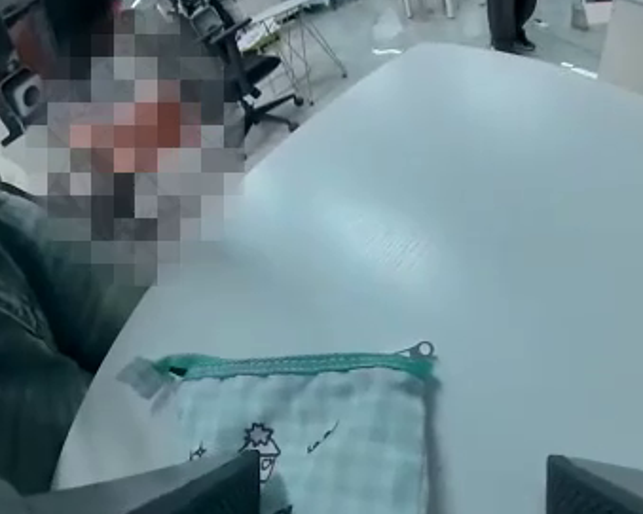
Question: Identify whichever of point [308, 380] and the pouch at [319, 495] lies farther from the camera.
Answer: Point [308, 380] is the more distant one.

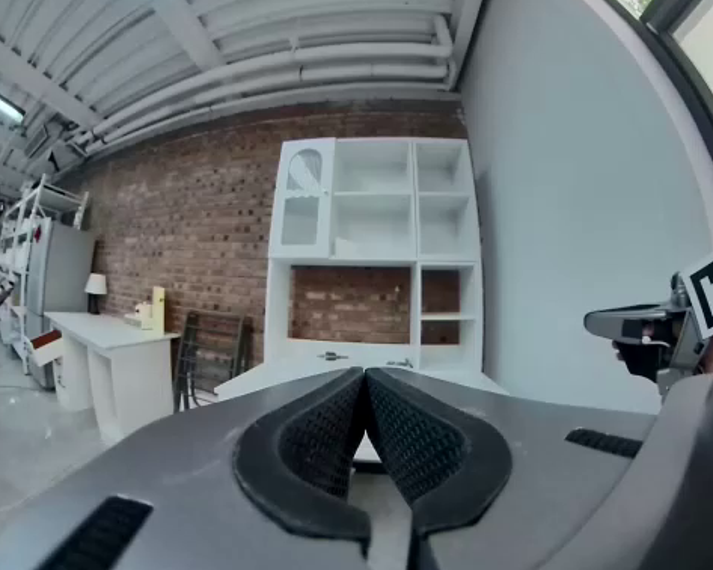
Question: Identify whichever of point [329, 299] and point [410, 139] lies farther from the camera.
Answer: Point [329, 299] is the more distant one.

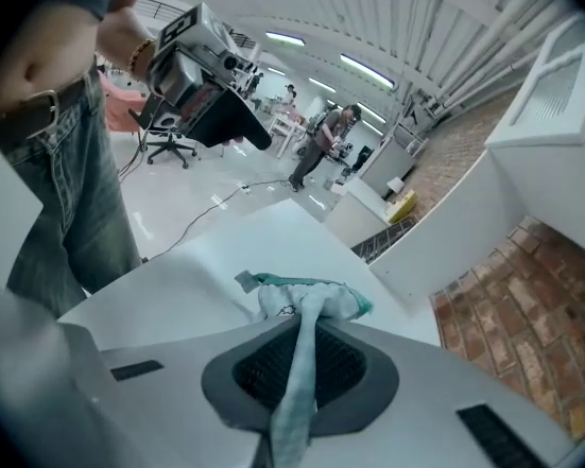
Question: Identify whichever of point [237, 234] and point [428, 113] lies farther from the camera.
Answer: Point [428, 113] is the more distant one.

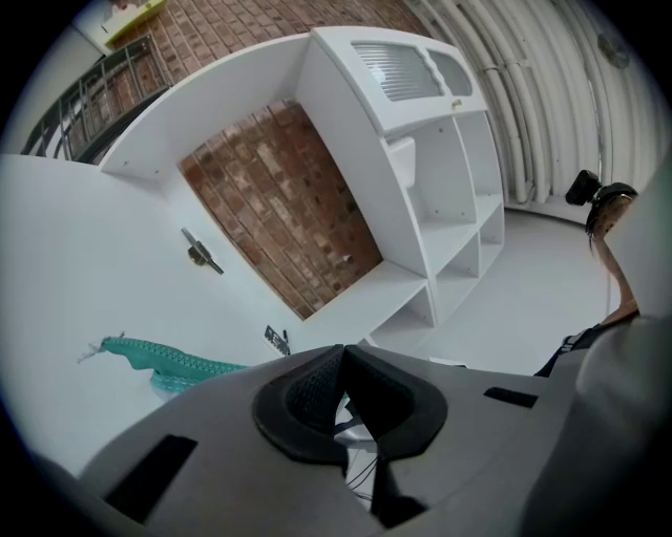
Question: Identify whichever of point [232, 176] and point [194, 275] lies farther from the camera.
Answer: Point [232, 176] is the more distant one.

